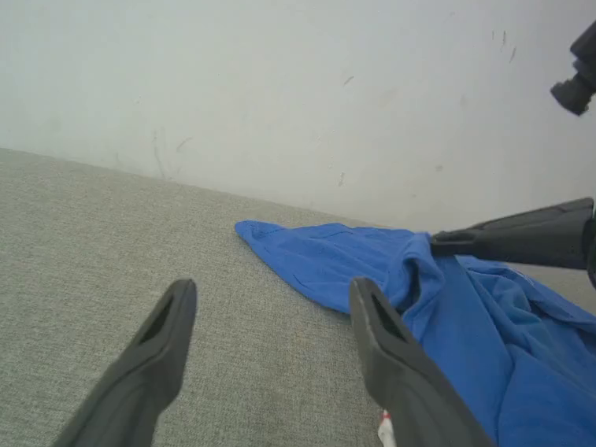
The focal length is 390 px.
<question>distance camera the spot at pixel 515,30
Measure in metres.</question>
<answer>0.456</answer>
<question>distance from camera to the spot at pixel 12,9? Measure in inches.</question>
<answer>18.2</answer>
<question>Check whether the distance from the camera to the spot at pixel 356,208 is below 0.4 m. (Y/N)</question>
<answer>N.</answer>
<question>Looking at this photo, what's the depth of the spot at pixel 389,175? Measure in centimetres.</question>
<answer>55.7</answer>
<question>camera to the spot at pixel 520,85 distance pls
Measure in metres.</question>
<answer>0.486</answer>
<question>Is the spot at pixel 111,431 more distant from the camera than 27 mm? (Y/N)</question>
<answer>Y.</answer>
